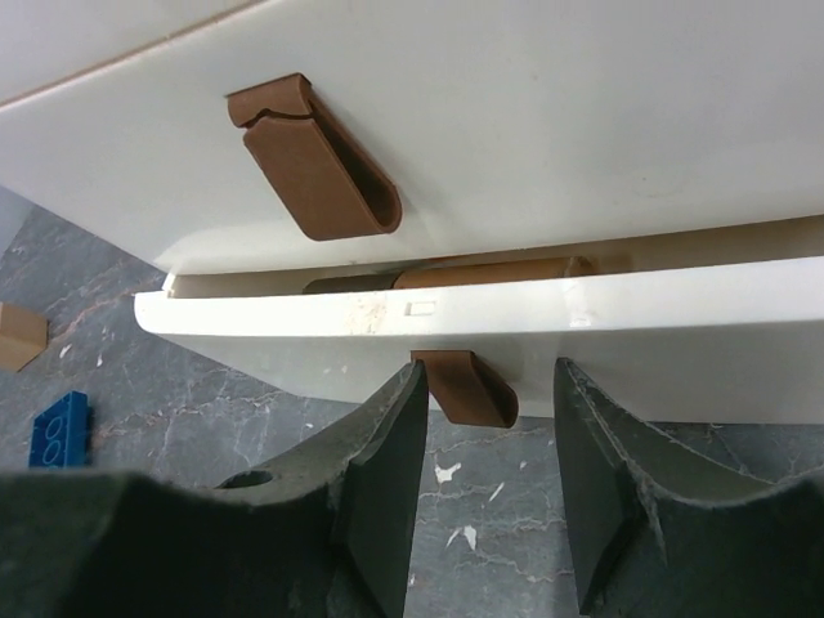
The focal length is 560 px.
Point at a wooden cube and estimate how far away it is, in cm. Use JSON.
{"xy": [7, 340], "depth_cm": 36.3}
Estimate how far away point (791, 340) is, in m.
0.113
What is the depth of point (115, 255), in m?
0.396
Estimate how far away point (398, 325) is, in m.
0.145
